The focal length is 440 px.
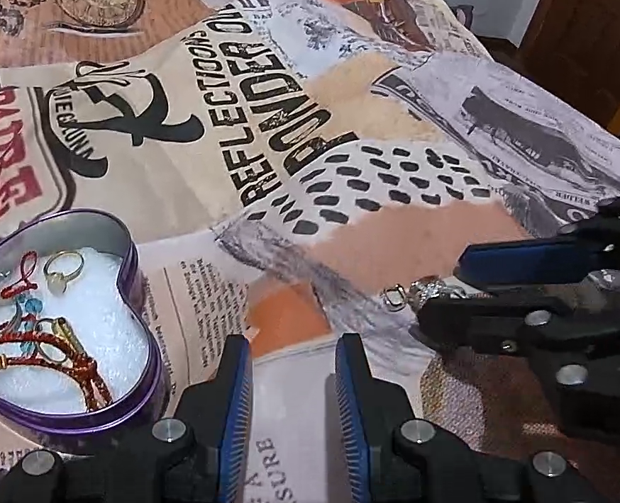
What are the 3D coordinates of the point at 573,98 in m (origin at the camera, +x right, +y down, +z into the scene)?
(1.251, -0.709, 1.696)

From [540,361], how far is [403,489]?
5.7cm

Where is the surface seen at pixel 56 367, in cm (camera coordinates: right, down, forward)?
(-9.2, 4.3, 13.6)

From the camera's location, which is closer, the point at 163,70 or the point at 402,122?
the point at 402,122

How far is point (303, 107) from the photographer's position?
0.279 meters

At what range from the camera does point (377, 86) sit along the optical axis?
0.263 m

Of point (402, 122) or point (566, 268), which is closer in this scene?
point (566, 268)

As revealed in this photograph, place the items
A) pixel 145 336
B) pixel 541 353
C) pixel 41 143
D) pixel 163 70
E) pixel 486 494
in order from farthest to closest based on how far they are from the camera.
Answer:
pixel 163 70 → pixel 41 143 → pixel 145 336 → pixel 541 353 → pixel 486 494

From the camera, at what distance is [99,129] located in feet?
0.781

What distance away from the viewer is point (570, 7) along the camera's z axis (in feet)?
5.047

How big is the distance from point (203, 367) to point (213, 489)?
0.308 ft

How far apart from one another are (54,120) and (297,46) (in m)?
0.206

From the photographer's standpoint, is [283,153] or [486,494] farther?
[283,153]

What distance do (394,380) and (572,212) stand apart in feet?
0.598

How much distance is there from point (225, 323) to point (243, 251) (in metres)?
0.040

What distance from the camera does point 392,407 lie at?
0.091 metres

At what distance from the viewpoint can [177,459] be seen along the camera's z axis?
0.241 ft

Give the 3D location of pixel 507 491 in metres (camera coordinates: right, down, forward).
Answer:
(0.037, 0.045, 0.066)

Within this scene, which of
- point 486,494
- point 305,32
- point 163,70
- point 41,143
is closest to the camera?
point 486,494

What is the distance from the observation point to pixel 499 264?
16.4 centimetres

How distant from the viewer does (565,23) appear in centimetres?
160.1

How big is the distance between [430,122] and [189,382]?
20.1 cm

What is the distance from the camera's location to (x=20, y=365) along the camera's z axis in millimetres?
133
